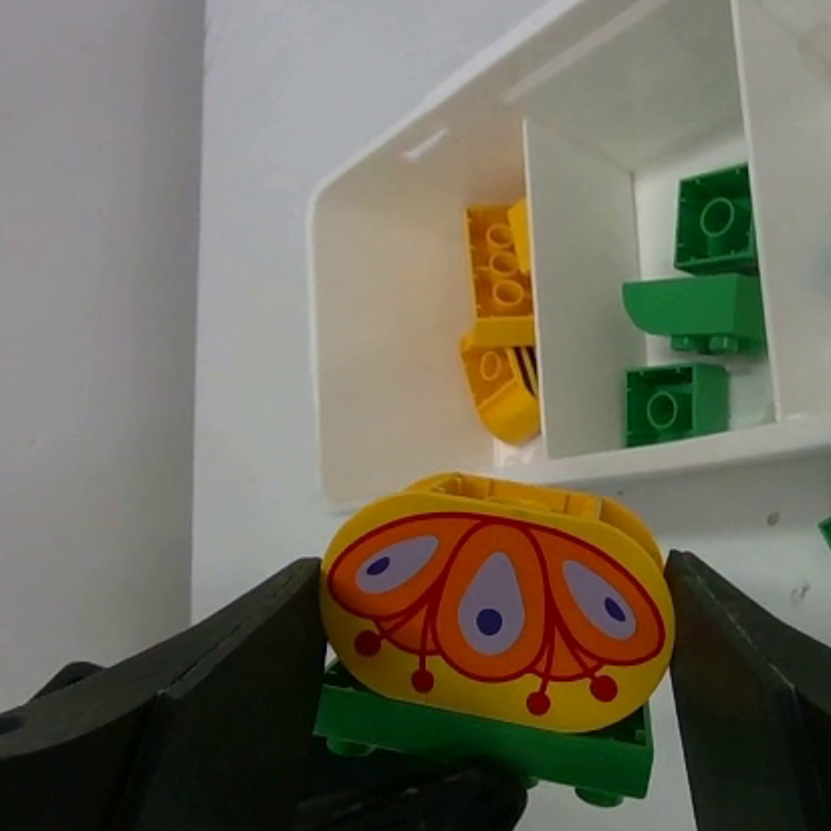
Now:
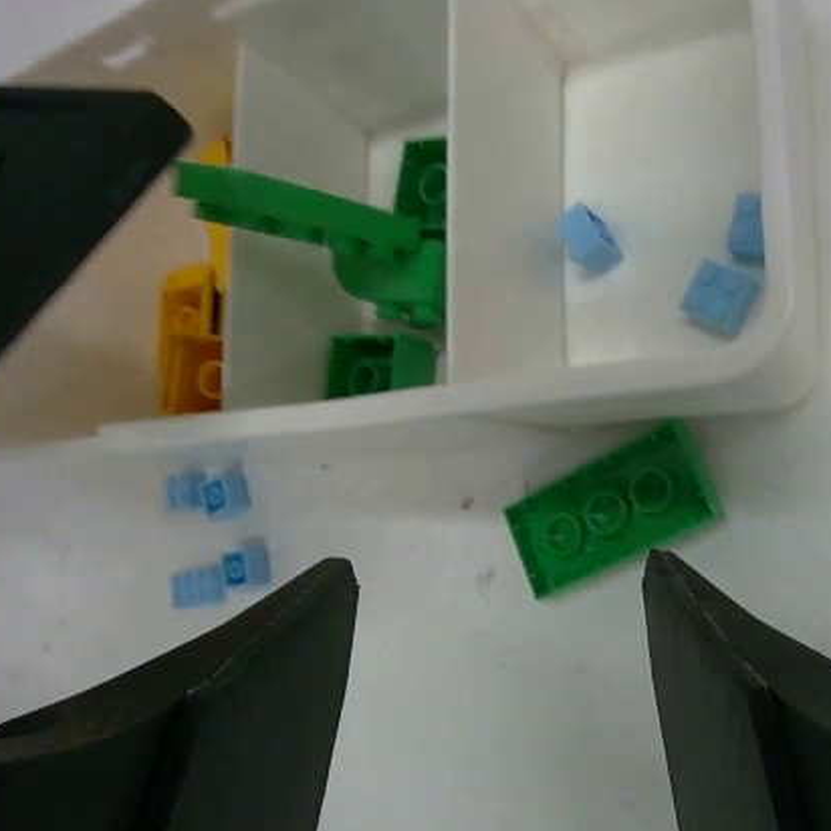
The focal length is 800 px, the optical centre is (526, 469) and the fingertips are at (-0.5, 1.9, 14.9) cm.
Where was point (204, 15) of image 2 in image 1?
[494, 101]
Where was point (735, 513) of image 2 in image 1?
out of view
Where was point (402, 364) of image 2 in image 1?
[702, 392]
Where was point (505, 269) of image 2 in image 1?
[810, 293]
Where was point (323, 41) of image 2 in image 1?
[598, 101]
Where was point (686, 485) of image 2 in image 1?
out of view
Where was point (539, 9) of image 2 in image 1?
[814, 28]
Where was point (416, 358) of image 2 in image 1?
[713, 384]
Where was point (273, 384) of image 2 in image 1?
[583, 425]
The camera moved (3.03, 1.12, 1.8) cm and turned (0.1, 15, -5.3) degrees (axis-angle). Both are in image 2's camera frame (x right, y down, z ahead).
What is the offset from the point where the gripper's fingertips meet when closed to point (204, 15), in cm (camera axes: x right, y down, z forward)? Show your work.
Same point in image 1: (494, 101)
Lens distortion: small
Without the rotation = (494, 101) rotated by (-0.1, -15, 5.3) degrees = (314, 76)
Shift in x = 314 - 204 = 110 px
Pixels from centre = 314 - 526 = -212 px
Depth = (focal length * move right - pixels from centre * move ahead) / shift = (800 * 3.03 - (-212) * 1.8) / 110 = (2424 - (-381.6)) / 110 = 2805.6 / 110 = 25.5 cm
Right of the camera: about -10.4 cm
Down from the camera: about -14.7 cm
From the fingertips = (right, down, depth) - fingertips = (-10.4, -14.7, 25.5) - (-0.5, 1.9, 14.9) = (-9.9, -16.6, 10.6) cm
Between the fingers? no
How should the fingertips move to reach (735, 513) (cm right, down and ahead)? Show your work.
Same point in image 1: out of view, so can't triangulate
Depth by eye: about 22.8 cm
Right of the camera = (x - centre x) * depth / focal length = (735 - 526) * 22.8 / 800 = 6.0 cm
Down from the camera = (y - centre y) * depth / focal length = (513 - 469) * 22.8 / 800 = 1.3 cm
From the fingertips = (right, down, depth) - fingertips = (6.0, 1.3, 22.8) - (-0.5, 1.9, 14.9) = (6.5, -0.6, 7.9) cm
Between the fingers? no
